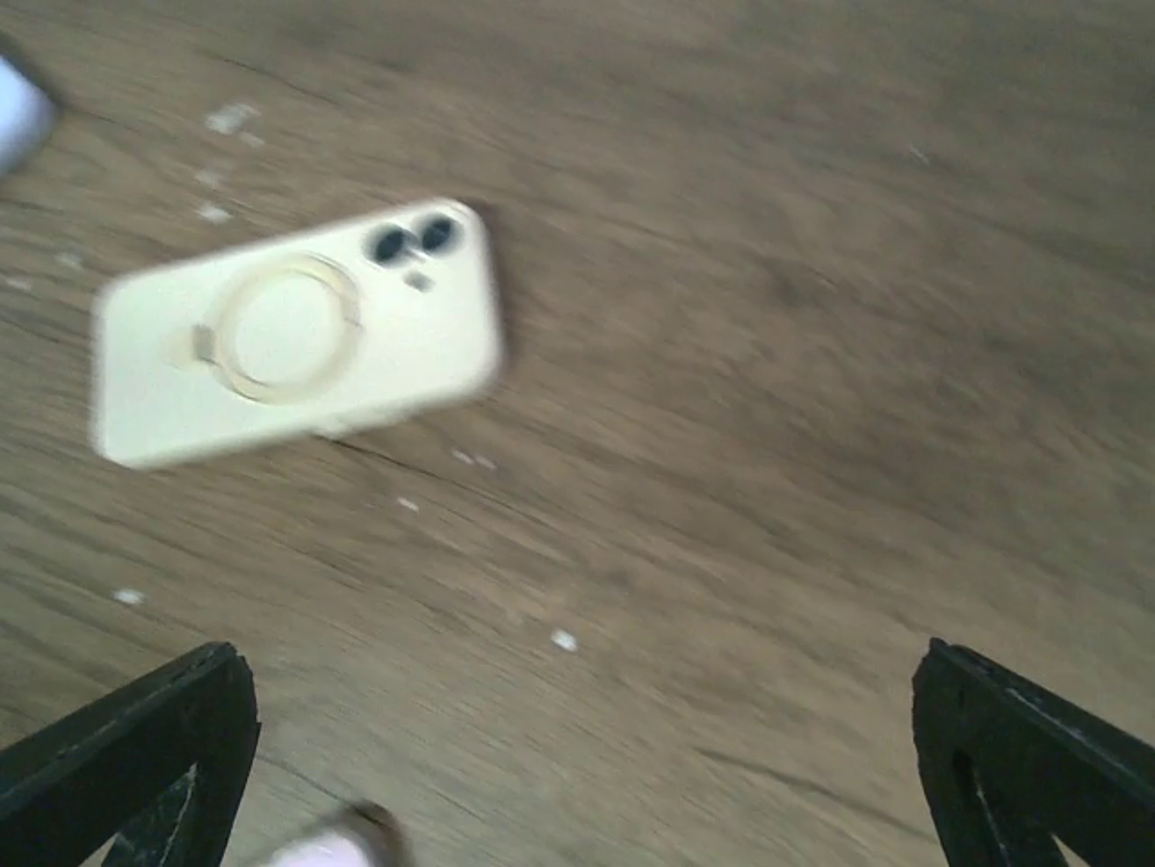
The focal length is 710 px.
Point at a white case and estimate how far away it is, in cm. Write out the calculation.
Location: (266, 342)
Edges: (95, 387), (495, 291)
Apparent size = sqrt((495 - 95)**2 + (387 - 291)**2) = 411 px
Actual size ~ 15.3 cm
Depth = focal length * actual size / apparent size = 710 * 15.3 / 411 = 26.4 cm
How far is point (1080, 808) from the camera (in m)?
0.064
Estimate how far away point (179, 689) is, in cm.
7.8
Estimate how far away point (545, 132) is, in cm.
27.4
